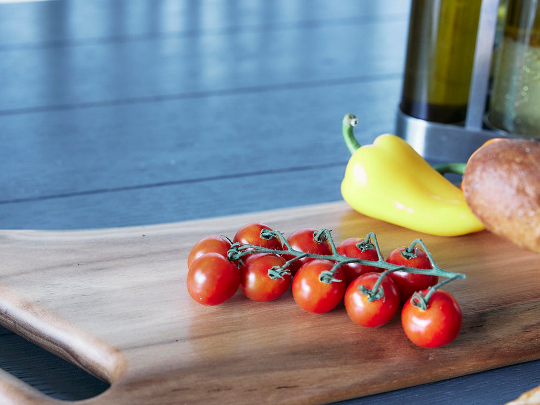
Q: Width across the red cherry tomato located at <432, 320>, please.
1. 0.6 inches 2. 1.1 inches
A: 2
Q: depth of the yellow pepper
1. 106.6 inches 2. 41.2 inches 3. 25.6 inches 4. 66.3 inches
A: 3
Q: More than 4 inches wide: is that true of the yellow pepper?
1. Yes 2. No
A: 2
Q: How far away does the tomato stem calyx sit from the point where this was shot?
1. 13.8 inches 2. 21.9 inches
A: 2
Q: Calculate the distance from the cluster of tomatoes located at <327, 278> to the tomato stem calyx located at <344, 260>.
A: 0.6 inches
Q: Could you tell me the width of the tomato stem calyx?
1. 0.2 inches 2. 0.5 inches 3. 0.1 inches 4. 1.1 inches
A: 4
